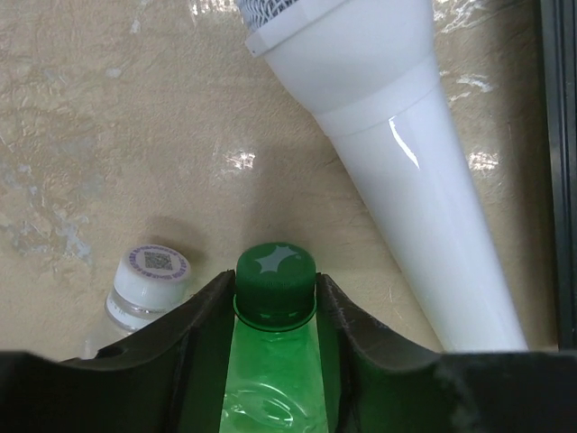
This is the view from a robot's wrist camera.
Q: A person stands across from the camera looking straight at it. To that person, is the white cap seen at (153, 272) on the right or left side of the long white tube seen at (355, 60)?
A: Right.
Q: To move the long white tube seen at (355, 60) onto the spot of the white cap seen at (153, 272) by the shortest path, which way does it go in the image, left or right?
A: Left.
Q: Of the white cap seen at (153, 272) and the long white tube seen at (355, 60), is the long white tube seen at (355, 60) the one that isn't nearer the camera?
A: No.
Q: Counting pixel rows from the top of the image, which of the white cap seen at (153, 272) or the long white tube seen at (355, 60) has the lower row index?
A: The long white tube.
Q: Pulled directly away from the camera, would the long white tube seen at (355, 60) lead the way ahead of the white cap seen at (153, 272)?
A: No.
